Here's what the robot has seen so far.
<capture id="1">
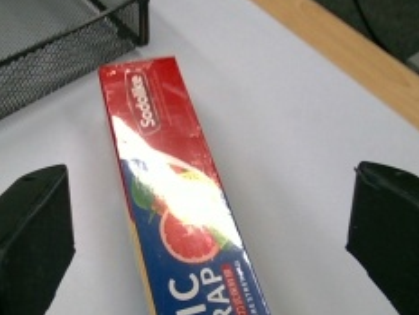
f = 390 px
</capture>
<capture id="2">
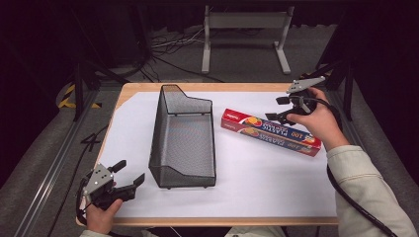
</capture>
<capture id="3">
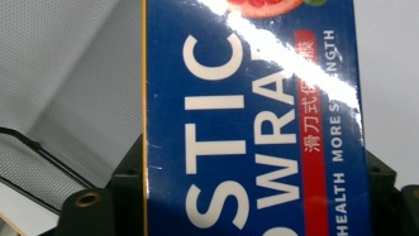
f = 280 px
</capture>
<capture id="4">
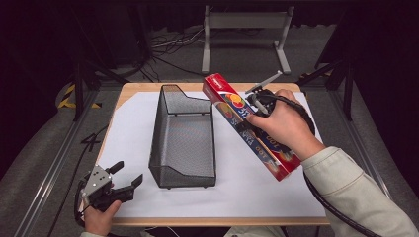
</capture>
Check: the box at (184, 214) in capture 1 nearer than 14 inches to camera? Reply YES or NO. YES
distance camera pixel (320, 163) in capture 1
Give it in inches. 11.7 inches
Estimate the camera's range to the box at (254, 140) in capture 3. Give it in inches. 2.7 inches
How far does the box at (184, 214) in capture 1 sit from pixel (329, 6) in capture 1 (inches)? 59.9 inches
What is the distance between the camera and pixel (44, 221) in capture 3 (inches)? 11.8 inches
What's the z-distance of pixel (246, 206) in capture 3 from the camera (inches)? 2.6 inches
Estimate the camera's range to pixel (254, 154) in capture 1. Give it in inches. 11.6 inches
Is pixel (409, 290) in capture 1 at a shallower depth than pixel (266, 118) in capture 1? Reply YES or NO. YES
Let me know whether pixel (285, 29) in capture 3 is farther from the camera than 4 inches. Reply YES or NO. NO
